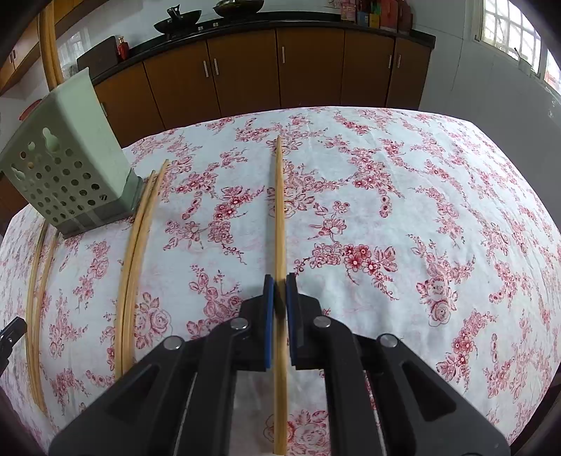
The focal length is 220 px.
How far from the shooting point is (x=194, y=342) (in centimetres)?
7.1

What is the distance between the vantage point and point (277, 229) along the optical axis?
150 mm

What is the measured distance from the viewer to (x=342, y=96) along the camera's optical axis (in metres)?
1.194

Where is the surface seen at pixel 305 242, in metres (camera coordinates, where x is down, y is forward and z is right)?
(0.010, 0.146, 0.018)

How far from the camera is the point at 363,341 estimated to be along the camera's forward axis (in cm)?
7.2

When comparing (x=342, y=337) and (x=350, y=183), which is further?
(x=350, y=183)

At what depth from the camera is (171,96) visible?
3.171 feet

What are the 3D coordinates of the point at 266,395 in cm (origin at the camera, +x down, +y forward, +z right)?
(9.0, 9.1, -0.7)

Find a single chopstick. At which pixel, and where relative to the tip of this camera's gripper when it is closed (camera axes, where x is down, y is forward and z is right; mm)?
[279,210], offset (-50, 31, -1)

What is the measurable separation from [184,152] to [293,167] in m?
0.130

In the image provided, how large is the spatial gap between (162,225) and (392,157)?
0.235m

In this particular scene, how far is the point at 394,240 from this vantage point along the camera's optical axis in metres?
0.143

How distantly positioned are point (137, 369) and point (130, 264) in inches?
4.40

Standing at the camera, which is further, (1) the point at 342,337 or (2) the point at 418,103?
(2) the point at 418,103

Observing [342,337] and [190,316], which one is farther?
[190,316]

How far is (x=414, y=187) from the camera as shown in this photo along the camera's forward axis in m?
0.175

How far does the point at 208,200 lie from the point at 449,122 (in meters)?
0.440

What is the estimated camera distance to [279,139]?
0.722 ft
